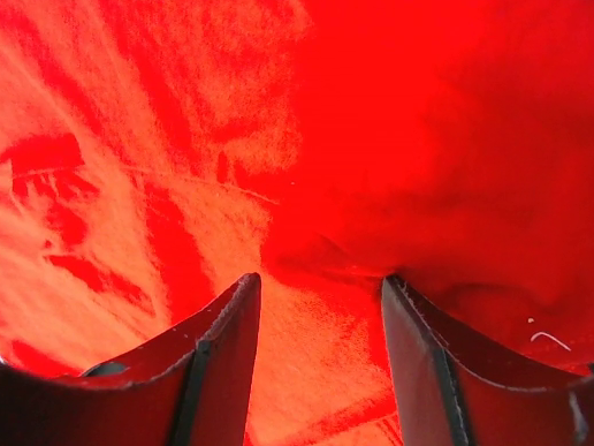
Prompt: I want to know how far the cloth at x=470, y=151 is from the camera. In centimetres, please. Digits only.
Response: 11.2

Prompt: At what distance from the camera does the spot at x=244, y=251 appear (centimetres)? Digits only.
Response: 16.5

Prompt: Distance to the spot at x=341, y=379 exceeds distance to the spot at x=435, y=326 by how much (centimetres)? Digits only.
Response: 7.7

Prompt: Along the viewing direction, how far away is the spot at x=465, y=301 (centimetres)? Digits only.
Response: 13.4

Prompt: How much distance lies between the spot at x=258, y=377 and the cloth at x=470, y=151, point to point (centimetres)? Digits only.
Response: 13.4

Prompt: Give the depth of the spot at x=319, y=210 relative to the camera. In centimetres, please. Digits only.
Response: 13.6

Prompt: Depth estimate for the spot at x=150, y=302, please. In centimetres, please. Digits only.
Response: 21.0

